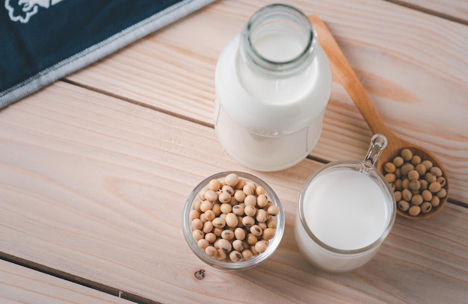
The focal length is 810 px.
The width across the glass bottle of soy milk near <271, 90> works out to 2.9 inches.
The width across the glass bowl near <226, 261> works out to 2.9 inches.
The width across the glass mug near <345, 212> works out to 2.7 inches.
